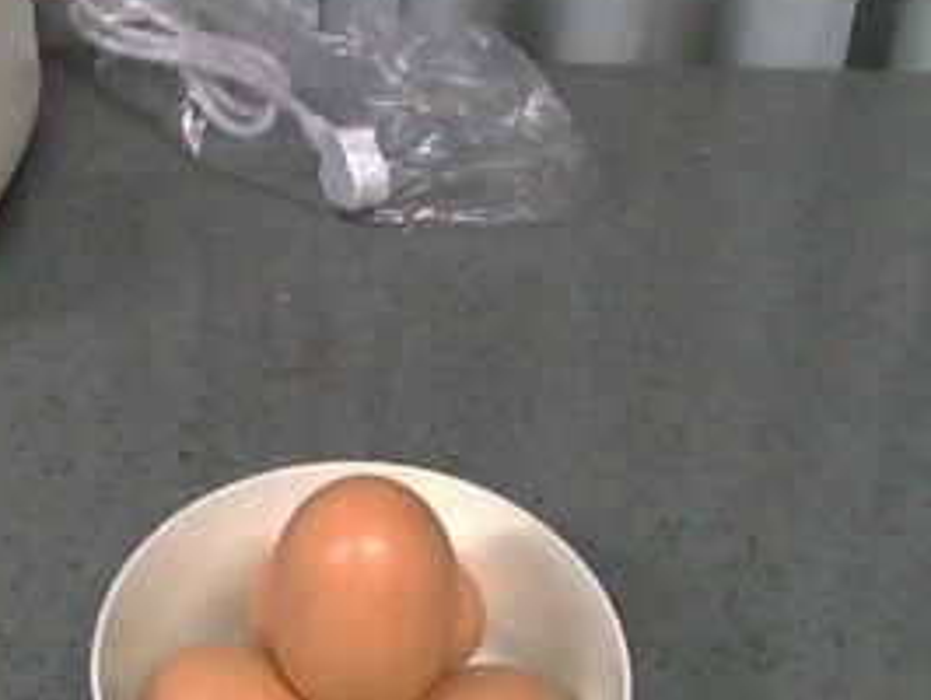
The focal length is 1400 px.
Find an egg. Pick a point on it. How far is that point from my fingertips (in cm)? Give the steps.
Where the fingertips would meet: at (401, 503), depth ≈ 10.0 cm
Egg: at (362, 596), depth ≈ 29.2 cm
Forward = object depth − fingertip depth = 29.2 − 10.0 = 19.2 cm
Right of the fingertips ≈ 0.7 cm
Down from the fingertips ≈ 6.3 cm
Distance = √(forward² + right² + down²) = √(19.2² + 0.7² + 6.3²) = 20.2 cm
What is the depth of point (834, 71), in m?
0.671
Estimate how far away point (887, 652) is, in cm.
36.7
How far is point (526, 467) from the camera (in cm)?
42.9
